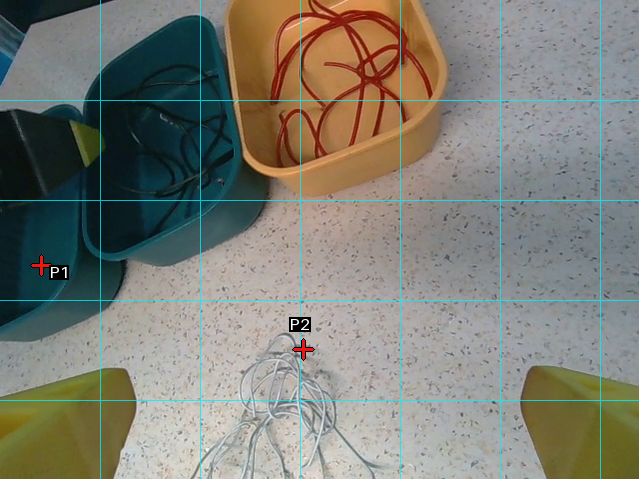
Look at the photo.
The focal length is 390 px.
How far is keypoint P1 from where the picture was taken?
0.435 metres
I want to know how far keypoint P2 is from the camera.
0.299 metres
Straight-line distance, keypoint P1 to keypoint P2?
0.334 metres
